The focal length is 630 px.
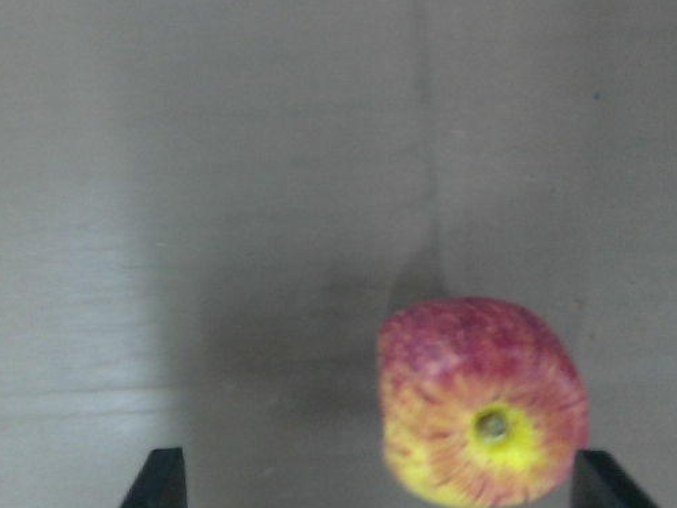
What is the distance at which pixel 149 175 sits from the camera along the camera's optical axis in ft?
0.774

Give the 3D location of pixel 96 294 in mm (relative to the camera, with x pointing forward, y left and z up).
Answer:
(241, 94, -16)

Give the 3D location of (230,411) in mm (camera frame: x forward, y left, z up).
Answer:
(247, 42, -62)

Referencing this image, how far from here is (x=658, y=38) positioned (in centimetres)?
23.2

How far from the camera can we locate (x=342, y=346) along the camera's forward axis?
0.244 metres

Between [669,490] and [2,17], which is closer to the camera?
[2,17]

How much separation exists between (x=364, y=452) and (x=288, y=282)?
0.243 ft

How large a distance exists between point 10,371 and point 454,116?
198 millimetres

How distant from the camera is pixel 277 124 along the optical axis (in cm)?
23.4

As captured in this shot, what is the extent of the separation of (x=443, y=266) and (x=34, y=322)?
0.525 ft

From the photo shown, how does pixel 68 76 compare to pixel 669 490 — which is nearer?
pixel 68 76

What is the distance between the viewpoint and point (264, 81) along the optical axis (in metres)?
0.232

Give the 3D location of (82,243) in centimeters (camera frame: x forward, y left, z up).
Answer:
(23.9, 9.8, 0.4)

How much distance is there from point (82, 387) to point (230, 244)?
3.26 inches

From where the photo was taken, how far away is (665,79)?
9.22 inches

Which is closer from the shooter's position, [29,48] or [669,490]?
[29,48]

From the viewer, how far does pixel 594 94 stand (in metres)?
0.234

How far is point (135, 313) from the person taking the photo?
9.53 inches

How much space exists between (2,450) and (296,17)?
205mm

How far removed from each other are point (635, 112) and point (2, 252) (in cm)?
24.4

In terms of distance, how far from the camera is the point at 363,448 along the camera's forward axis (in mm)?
248
